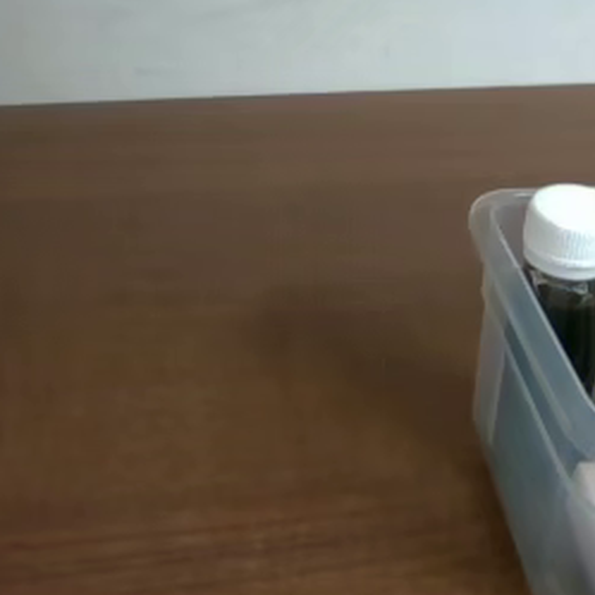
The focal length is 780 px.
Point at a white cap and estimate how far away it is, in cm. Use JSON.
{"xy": [572, 232], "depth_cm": 25.1}
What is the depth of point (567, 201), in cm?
25.9
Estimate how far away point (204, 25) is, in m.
0.609
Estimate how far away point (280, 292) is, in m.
0.408
